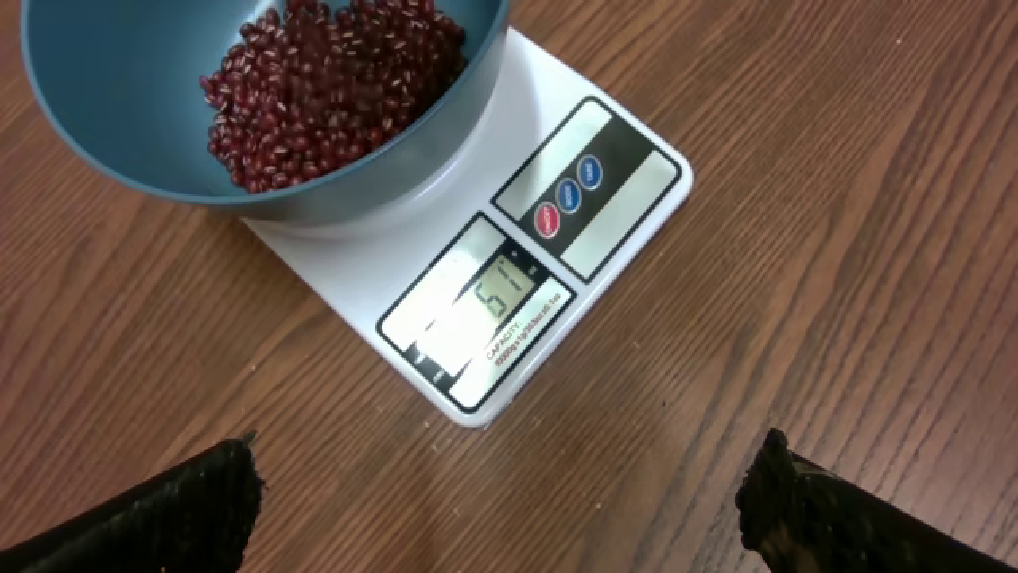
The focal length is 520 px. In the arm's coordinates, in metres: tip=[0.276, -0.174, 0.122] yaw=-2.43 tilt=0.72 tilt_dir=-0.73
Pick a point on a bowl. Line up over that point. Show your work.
Bowl: pixel (118, 54)
Where the gripper would land: (542, 444)
Gap right in the image ≈ -0.157 m
Gap up in the image ≈ 0.144 m
Image right, in the arm's axes = (cos(yaw), sin(yaw)) = (cos(-2.43), sin(-2.43)) = (-0.757, -0.653)
Image up, in the arm's axes = (-sin(yaw), cos(yaw)) = (0.653, -0.757)
Move = gap right * image right + gap up * image up = -0.157 * (-0.757, -0.653) + 0.144 * (0.653, -0.757) = (0.213, -0.006) m
New position = tip + move = (0.276, -0.174) + (0.213, -0.006) = (0.489, -0.180) m
Length of the move = sqrt(0.213^2 + (-0.006)^2) = 0.213 m
Lined up before the move (within 0.02 m)? 0.213 >= 0.02, so no
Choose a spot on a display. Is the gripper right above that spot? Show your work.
Display: pixel (457, 335)
Where the gripper would land: (542, 444)
Gap right in the image ≈ -0.034 m
Gap up in the image ≈ 0.044 m
Image right, in the arm's axes = (cos(yaw), sin(yaw)) = (cos(-2.43), sin(-2.43)) = (-0.757, -0.653)
Image up, in the arm's axes = (-sin(yaw), cos(yaw)) = (0.653, -0.757)
Move = gap right * image right + gap up * image up = -0.034 * (-0.757, -0.653) + 0.044 * (0.653, -0.757) = (0.054, -0.011) m
New position = tip + move = (0.276, -0.174) + (0.054, -0.011) = (0.330, -0.185) m
Length of the move = sqrt(0.054^2 + (-0.011)^2) = 0.055 m
Lined up (within 0.02 m)? 0.055 >= 0.02, so no
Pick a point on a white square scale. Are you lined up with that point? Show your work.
White square scale: pixel (465, 276)
Where the gripper would land: (542, 444)
Gap right in the image ≈ -0.031 m
Gap up in the image ≈ 0.069 m
Image right, in the arm's axes = (cos(yaw), sin(yaw)) = (cos(-2.43), sin(-2.43)) = (-0.757, -0.653)
Image up, in the arm's axes = (-sin(yaw), cos(yaw)) = (0.653, -0.757)
Move = gap right * image right + gap up * image up = -0.031 * (-0.757, -0.653) + 0.069 * (0.653, -0.757) = (0.069, -0.032) m
New position = tip + move = (0.276, -0.174) + (0.069, -0.032) = (0.345, -0.206) m
Length of the move = sqrt(0.069^2 + (-0.032)^2) = 0.076 m
Lined up (within 0.02 m)? 0.076 >= 0.02, so no
